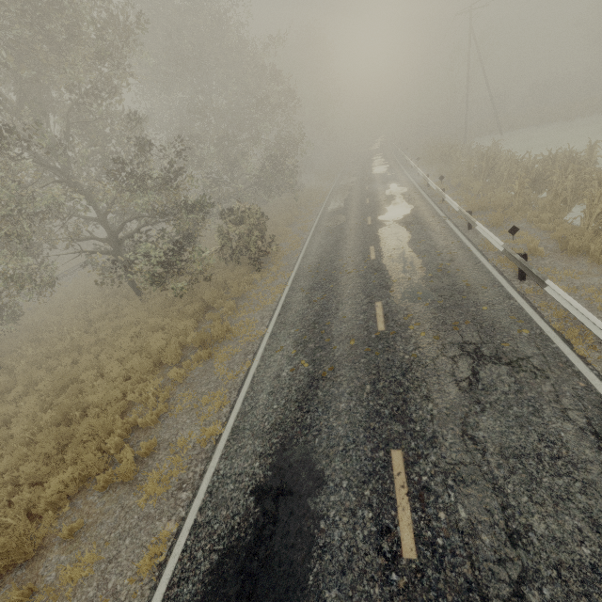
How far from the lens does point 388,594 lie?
12.1ft

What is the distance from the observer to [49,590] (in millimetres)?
4984

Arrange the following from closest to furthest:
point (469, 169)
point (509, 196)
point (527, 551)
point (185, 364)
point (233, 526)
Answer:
point (527, 551) → point (233, 526) → point (185, 364) → point (509, 196) → point (469, 169)

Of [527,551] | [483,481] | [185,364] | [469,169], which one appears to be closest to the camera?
[527,551]

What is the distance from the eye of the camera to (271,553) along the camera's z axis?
443 cm

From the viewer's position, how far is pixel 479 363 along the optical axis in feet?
21.1

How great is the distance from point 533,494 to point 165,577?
556 centimetres

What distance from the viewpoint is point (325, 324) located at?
927 centimetres

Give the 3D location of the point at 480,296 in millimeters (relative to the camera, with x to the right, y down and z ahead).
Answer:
(5065, -120, 8508)

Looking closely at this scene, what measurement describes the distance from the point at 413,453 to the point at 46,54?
1600 cm

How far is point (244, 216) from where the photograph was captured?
15.4 metres

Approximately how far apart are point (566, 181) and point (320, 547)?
52.0 ft

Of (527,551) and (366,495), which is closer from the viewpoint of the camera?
(527,551)

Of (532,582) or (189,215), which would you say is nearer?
(532,582)

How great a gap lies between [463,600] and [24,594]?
6775 millimetres

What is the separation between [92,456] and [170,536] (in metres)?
2.97

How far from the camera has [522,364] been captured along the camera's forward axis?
6152 millimetres

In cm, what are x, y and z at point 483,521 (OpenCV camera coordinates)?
(246, 298, 407)

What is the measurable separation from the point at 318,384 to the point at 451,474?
322 cm

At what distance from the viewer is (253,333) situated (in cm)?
1052

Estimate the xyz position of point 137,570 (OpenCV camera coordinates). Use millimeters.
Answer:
(-2645, 4368, 4879)

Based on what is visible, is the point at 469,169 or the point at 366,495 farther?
the point at 469,169
